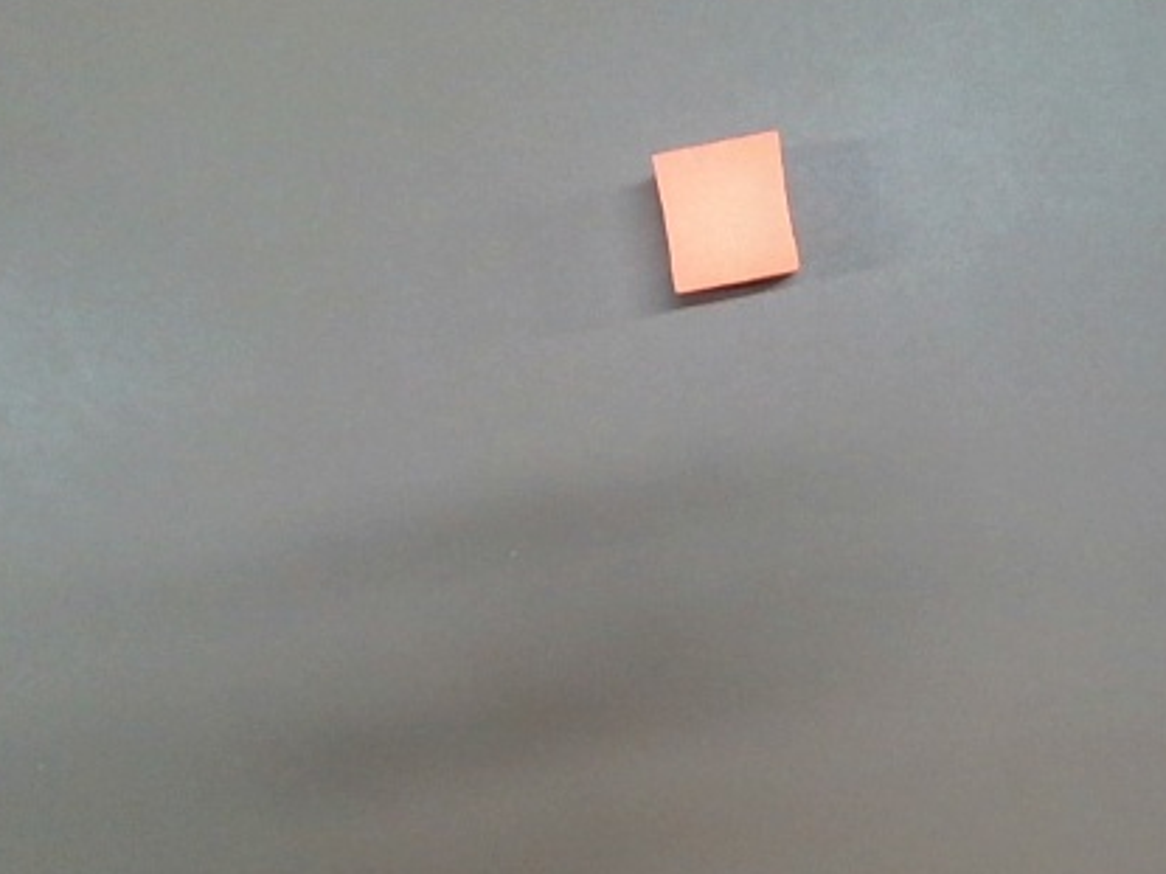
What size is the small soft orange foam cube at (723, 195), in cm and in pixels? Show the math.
Physical size ~ 6.4 cm
Opposite edges: (714, 140), (739, 282)
Size in pixels = sqrt((739 - 714)**2 + (282 - 140)**2) = 144 px
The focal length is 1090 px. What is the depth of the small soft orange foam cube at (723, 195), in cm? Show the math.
Depth = focal length * physical size / size in pixels = 1090 * 6.4 / 144 = 48.4 cm
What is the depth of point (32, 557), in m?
0.60
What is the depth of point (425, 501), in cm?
58.9
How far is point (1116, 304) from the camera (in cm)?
55.8
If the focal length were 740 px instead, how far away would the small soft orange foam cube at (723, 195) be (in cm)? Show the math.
Depth = focal length * physical size / size in pixels = 740 * 6.4 / 144 = 32.9 cm
